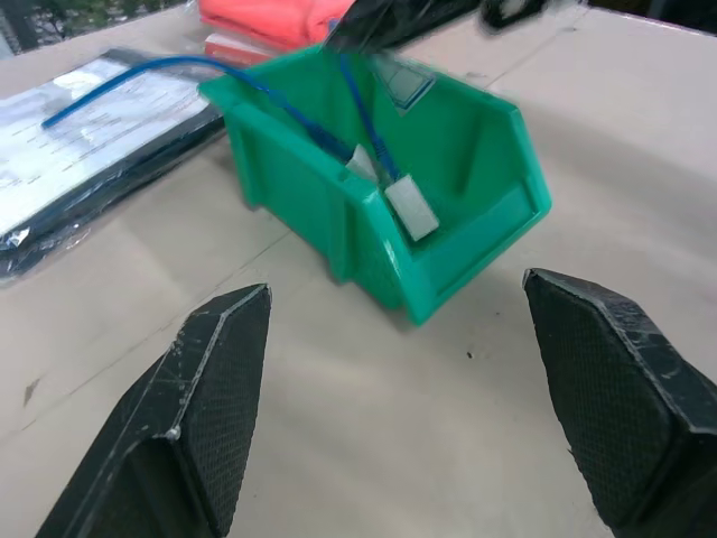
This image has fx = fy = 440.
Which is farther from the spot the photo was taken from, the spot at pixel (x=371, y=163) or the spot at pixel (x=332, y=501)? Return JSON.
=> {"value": "spot at pixel (x=371, y=163)"}
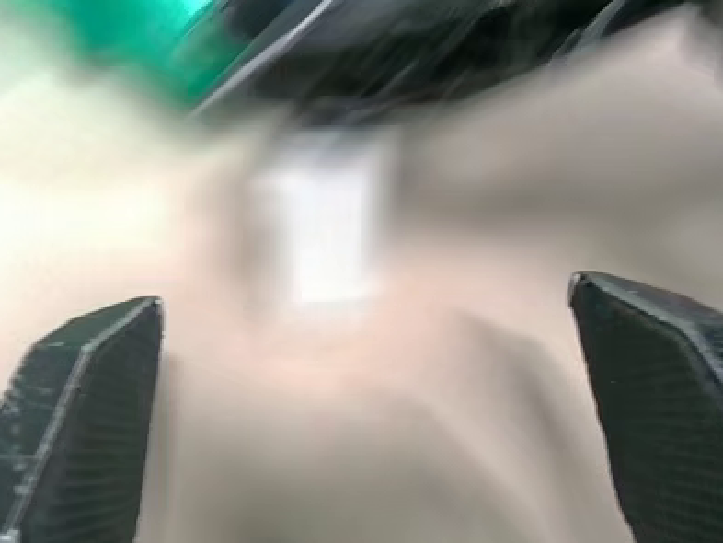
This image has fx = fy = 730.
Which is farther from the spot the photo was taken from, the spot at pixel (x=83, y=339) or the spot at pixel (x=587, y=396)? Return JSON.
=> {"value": "spot at pixel (x=587, y=396)"}
